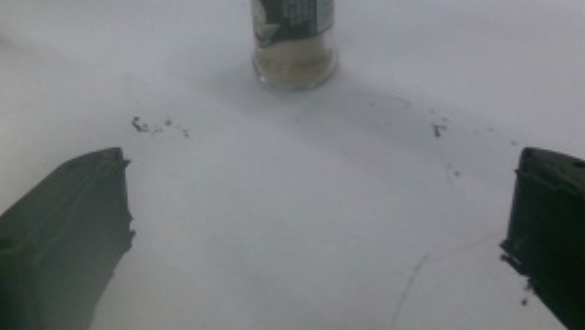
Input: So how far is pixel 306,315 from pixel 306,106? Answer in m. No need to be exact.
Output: Around 0.10 meters, point to point.
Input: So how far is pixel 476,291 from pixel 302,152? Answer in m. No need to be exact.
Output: Around 0.08 meters, point to point.
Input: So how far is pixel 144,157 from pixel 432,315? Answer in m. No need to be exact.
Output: Around 0.13 meters, point to point.
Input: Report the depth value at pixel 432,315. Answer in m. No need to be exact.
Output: About 0.15 meters from the camera.
